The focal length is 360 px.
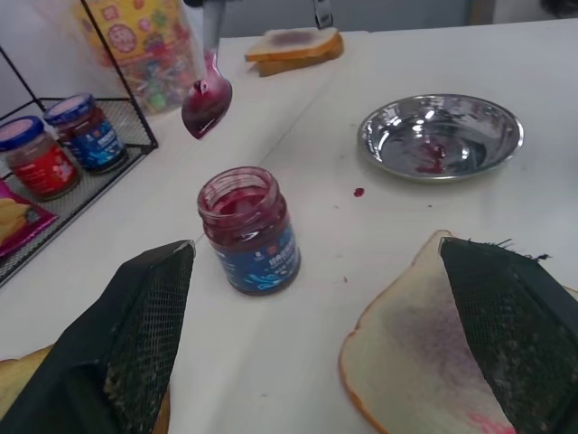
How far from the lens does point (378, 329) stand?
0.210 m

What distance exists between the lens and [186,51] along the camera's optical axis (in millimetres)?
505

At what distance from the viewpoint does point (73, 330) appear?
6.1 centimetres

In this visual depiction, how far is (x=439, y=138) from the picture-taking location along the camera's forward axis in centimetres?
35.0

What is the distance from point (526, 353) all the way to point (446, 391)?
0.131 meters

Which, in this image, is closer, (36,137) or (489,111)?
(489,111)

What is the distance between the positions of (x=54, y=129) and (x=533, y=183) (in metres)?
0.473

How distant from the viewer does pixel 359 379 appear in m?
0.191

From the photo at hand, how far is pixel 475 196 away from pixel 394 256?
9.2cm

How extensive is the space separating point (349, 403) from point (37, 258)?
1.047 feet

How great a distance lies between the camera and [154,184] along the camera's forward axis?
1.300 feet

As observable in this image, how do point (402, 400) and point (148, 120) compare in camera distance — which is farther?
point (148, 120)

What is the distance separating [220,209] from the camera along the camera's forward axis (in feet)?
0.822

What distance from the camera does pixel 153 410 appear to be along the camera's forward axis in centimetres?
7.1

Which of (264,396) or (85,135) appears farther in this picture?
(85,135)

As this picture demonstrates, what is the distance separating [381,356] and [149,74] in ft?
1.548

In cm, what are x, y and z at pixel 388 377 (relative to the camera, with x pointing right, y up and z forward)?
(5.2, -8.4, 18.9)

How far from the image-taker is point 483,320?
3.17 inches

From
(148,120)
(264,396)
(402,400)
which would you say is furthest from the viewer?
(148,120)

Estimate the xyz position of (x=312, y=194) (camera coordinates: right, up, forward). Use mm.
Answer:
(21, 23, 333)

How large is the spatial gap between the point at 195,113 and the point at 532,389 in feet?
0.608

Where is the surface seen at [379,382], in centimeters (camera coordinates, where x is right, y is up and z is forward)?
(4.7, -8.6, 18.8)

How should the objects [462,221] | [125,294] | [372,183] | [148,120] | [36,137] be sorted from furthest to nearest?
1. [148,120]
2. [36,137]
3. [372,183]
4. [462,221]
5. [125,294]
